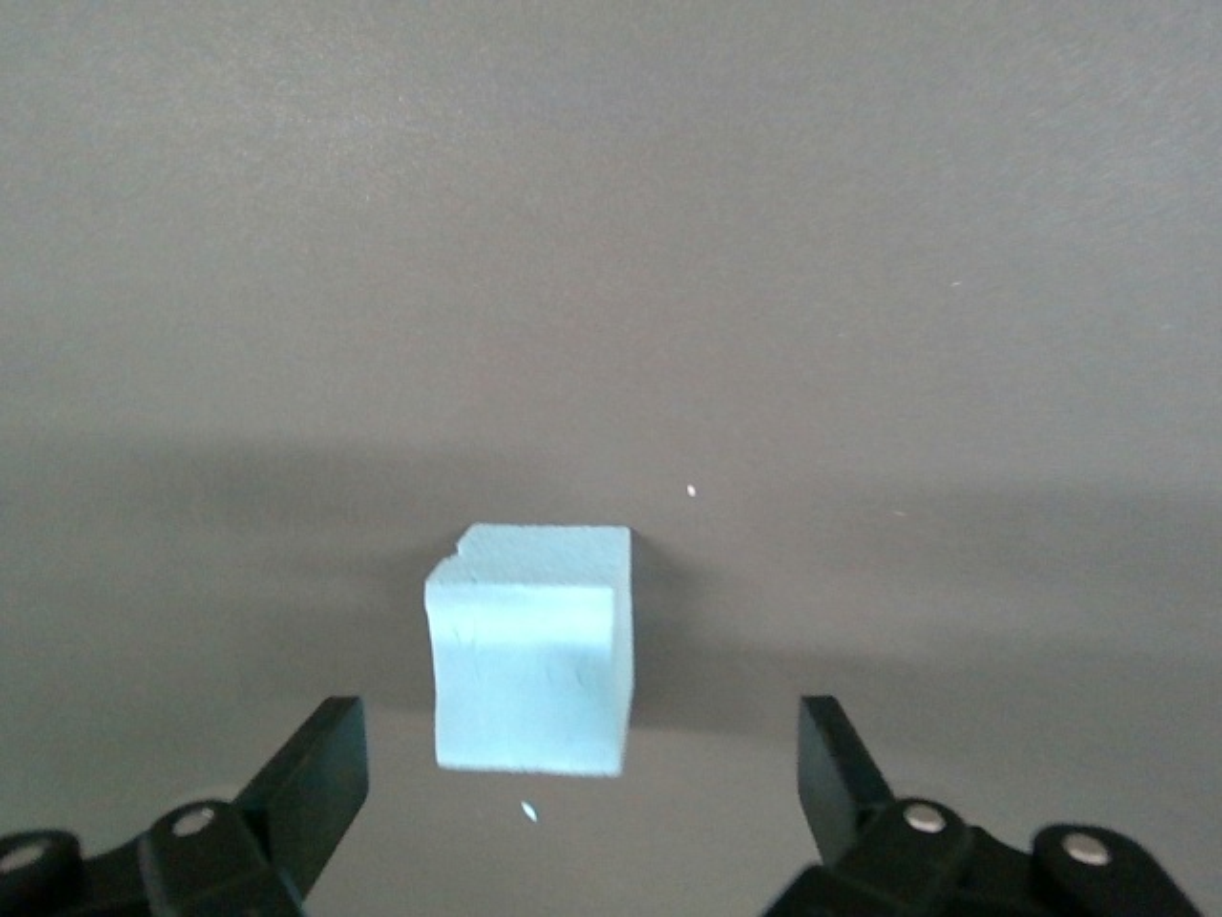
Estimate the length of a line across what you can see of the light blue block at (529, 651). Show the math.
Actual size ≈ 8.2 cm
Opposite edges: (529, 526), (529, 770)
Size in pixels = 770 - 526 = 244 px
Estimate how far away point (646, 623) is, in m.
0.277
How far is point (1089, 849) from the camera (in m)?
0.095
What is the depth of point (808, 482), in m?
0.261
